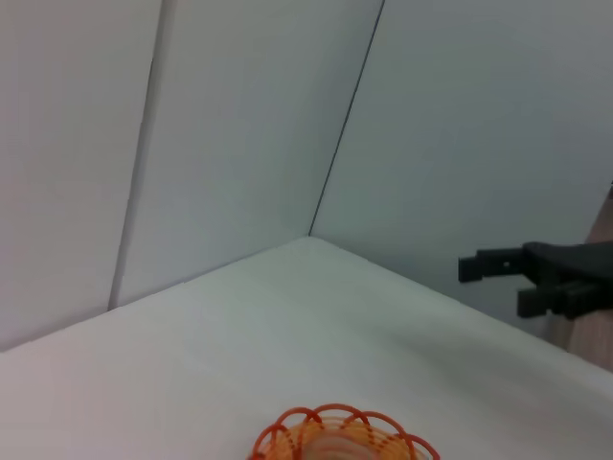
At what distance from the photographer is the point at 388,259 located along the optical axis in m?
0.82

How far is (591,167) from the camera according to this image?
0.69 meters

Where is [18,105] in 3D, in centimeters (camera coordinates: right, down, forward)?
(-16.8, -7.6, 35.3)

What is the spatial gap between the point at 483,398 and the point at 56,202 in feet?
1.38

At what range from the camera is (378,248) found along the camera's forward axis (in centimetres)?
82.8

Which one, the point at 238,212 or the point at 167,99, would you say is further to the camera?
the point at 238,212

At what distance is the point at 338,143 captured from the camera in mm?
816

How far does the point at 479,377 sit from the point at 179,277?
325mm

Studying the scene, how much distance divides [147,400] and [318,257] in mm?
398

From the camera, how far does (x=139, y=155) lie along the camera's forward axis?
46.5 cm

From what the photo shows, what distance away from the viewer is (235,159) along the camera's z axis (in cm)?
59.3

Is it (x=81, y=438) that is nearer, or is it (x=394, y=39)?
(x=81, y=438)

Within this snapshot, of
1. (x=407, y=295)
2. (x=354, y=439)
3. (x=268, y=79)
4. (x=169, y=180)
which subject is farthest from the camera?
(x=407, y=295)

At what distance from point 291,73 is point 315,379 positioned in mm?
316

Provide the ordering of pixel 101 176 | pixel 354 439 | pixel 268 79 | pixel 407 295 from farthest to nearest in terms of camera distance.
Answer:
pixel 407 295 > pixel 268 79 > pixel 101 176 > pixel 354 439

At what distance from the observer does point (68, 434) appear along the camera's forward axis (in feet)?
1.23

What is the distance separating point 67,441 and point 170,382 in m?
0.10

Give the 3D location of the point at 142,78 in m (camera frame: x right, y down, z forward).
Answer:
(-0.115, -0.113, 0.430)

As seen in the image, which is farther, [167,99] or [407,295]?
[407,295]

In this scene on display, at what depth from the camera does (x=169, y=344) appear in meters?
0.50

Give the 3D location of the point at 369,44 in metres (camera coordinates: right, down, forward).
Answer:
(0.091, -0.247, 0.767)

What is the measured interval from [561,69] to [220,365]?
516mm

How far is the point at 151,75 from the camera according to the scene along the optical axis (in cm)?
43.6
